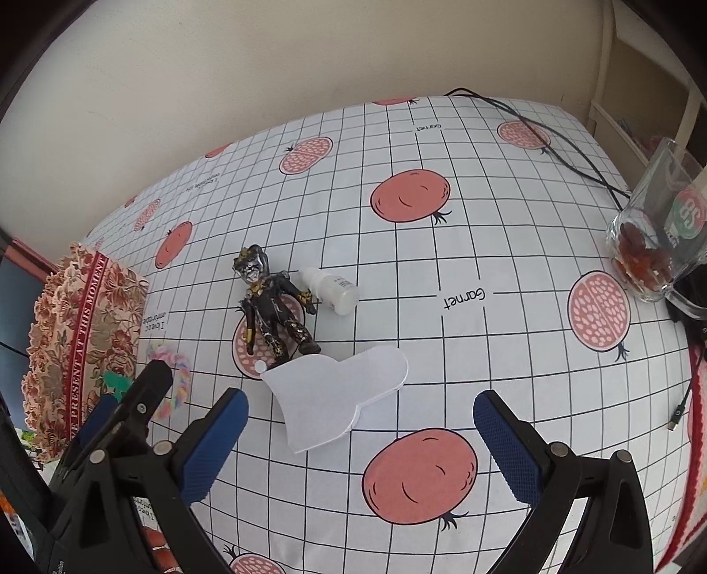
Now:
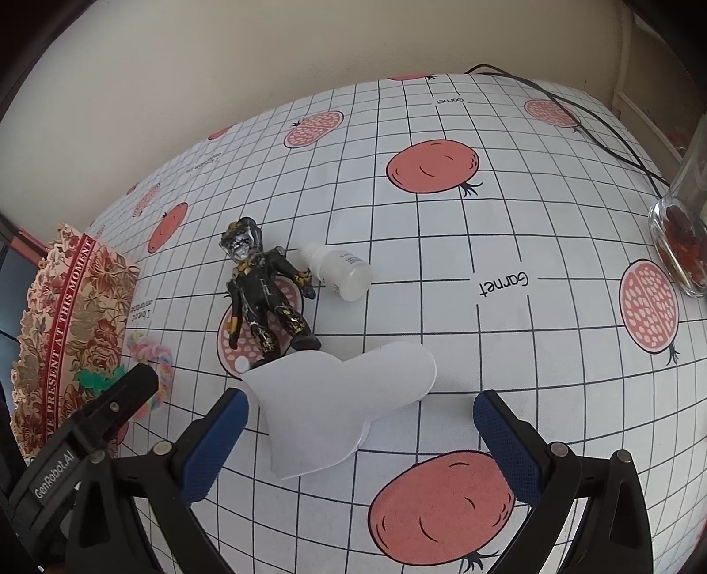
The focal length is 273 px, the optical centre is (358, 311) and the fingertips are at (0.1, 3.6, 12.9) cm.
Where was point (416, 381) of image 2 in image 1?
[394, 376]
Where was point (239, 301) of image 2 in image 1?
[253, 316]
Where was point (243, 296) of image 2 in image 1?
[257, 312]
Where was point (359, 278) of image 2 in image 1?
[349, 297]
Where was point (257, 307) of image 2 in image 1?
[269, 321]
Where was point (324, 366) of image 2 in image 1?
[324, 366]
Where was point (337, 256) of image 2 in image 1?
[332, 280]
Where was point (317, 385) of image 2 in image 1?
[320, 380]
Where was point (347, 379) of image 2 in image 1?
[342, 375]
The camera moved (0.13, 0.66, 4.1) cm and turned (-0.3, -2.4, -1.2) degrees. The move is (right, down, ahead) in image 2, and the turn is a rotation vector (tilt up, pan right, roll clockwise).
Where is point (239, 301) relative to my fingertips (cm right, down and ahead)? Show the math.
Match in image 1: (253, 316)
Lens distortion: small
Without the rotation = (253, 316) rotated by (0.3, 2.4, 1.2) degrees = (266, 312)
Parallax in x = 266 − 239 = 27 px
Pixels from centre = 266 − 358 = -92 px
Depth = (focal length × move right − pixels from centre × move ahead) / parallax = (273 × 0.13 − (-92) × 4.1) / 27 = (35.49 − (-377.2)) / 27 = 412.69 / 27 = 15.3 cm
Right of the camera ≈ -7.1 cm
Down from the camera ≈ -0.6 cm
Offset = (right, down, depth) − fingertips = (-7.1, -0.6, 15.3) − (0.1, 3.6, 12.9) = (-7.2, -4.2, 2.4) cm
Would the fingertips close on that exact spot? no
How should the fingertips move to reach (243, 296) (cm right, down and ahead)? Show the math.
Match in image 1: (257, 312)
Lens distortion: small
Without the rotation = (257, 312) rotated by (0.3, 2.4, 1.2) degrees = (270, 309)
Parallax in x = 270 − 243 = 27 px
Pixels from centre = 270 − 358 = -88 px
Depth = (focal length × move right − pixels from centre × move ahead) / parallax = (273 × 0.13 − (-88) × 4.1) / 27 = (35.49 − (-360.8)) / 27 = 396.29 / 27 = 14.7 cm
Right of the camera ≈ -6.6 cm
Down from the camera ≈ -0.9 cm
Offset = (right, down, depth) − fingertips = (-6.6, -0.9, 14.7) − (0.1, 3.6, 12.9) = (-6.7, -4.5, 1.8) cm
Would the fingertips close on that exact spot? no
